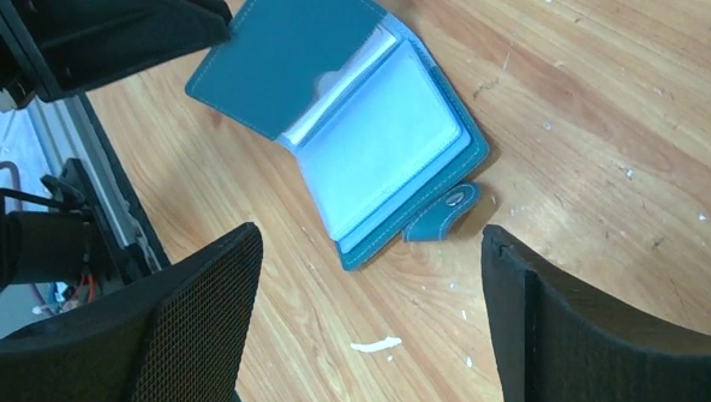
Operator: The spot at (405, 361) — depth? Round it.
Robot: About 26 centimeters.
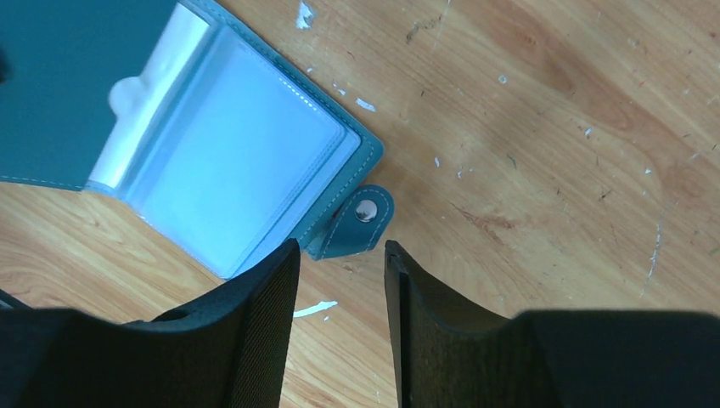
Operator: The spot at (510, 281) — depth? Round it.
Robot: About 17 centimeters.
